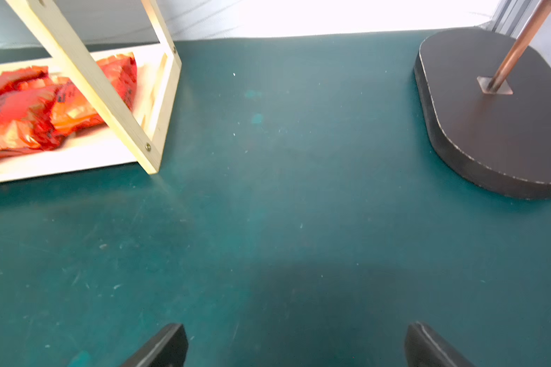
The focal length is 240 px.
In this image, the red sachet at 13,129 sits on the gripper's left.
Only counting the approach direction, the red sachet at 13,129 is forward of the fingertip plane by 13.9 centimeters.
